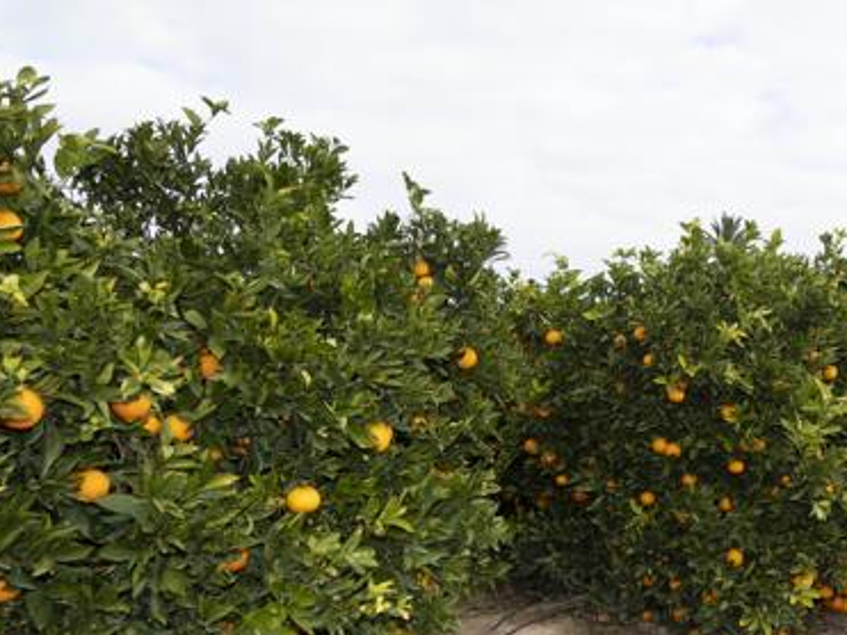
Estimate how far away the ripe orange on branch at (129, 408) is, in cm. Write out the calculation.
Edge pixels: (114, 415), (153, 401)
Actual size ≈ 9.8 cm
Size in pixels = √((153 - 114)² + (415 - 401)²) = 41 px
Focal length ≈ 1110 px
Depth = focal length × actual size / size in pixels = 1110 × 9.8 / 41 = 265.3 cm
